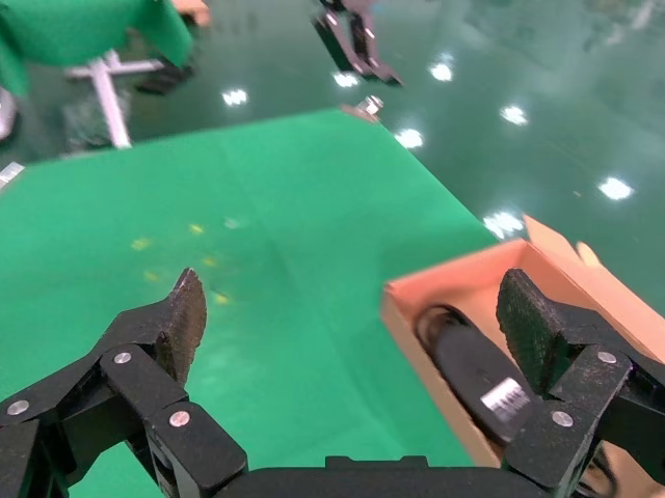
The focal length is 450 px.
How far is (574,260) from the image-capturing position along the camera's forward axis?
1.834 feet

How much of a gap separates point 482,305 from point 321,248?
19.0 cm

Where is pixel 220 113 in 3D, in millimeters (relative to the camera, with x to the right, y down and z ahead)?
(-541, -654, 2175)

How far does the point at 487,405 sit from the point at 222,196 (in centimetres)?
40.8

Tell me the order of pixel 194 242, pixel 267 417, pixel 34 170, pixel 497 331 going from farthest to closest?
1. pixel 34 170
2. pixel 194 242
3. pixel 497 331
4. pixel 267 417

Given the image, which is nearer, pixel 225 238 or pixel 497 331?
pixel 497 331

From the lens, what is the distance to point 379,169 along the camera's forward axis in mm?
669

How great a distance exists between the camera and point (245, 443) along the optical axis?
36.2 centimetres

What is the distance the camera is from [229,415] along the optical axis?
1.239ft

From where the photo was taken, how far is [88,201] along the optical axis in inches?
22.46

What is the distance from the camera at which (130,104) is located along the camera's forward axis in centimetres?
216.2

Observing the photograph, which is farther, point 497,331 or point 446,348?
point 497,331

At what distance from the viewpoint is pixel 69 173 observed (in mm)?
609

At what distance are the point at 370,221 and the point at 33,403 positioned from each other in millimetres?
510

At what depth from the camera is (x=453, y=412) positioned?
370mm

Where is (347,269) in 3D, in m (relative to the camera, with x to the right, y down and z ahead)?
(0.017, 0.023, 0.515)

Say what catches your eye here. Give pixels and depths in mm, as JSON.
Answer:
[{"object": "box", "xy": [458, 280], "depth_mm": 472}, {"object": "mouse", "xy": [484, 379], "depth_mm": 367}]

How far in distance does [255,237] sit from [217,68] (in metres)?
2.295
